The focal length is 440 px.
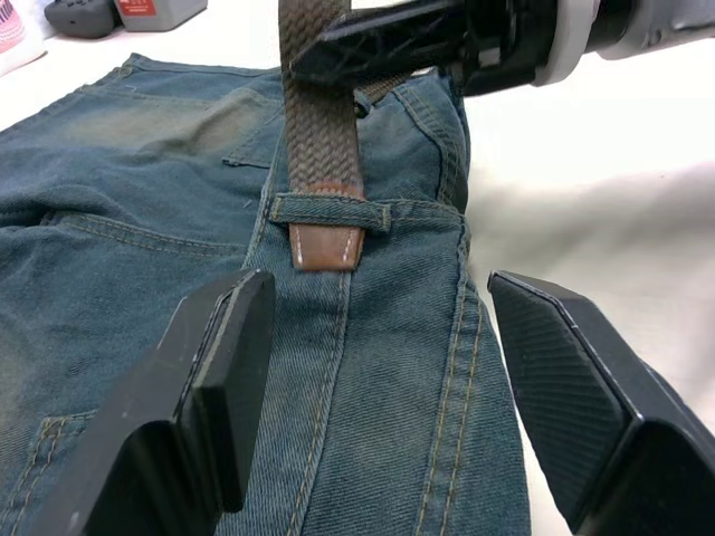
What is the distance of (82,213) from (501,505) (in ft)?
0.83

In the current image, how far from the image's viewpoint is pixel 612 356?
0.06 metres

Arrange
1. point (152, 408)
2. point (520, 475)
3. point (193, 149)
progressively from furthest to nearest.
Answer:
point (193, 149), point (520, 475), point (152, 408)

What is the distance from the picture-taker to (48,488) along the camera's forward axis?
6.26 inches

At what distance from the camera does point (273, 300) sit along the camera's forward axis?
9.3cm

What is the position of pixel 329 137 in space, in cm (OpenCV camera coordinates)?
(-1.3, -5.9, 20.3)

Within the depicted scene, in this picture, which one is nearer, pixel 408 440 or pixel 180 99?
pixel 408 440

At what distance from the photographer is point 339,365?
0.18 m

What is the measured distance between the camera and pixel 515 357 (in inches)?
3.51

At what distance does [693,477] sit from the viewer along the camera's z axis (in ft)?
0.17

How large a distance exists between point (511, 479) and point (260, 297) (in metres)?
0.12

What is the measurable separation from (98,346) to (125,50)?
0.44 meters

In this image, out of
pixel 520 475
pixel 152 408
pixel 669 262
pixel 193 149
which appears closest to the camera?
pixel 152 408

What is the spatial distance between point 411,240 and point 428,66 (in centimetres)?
7.5

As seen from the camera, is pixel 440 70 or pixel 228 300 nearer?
pixel 228 300

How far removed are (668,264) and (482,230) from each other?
0.09m

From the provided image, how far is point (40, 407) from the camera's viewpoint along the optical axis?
0.592 feet

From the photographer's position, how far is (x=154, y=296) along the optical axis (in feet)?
0.71

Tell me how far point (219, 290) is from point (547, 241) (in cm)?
20.4

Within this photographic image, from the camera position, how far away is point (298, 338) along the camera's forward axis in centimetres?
18.3

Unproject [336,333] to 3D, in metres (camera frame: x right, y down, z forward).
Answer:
(-0.008, 0.028, 0.183)

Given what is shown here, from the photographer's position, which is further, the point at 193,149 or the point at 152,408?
the point at 193,149

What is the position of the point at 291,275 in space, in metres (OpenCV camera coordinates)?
(-0.029, 0.004, 0.196)
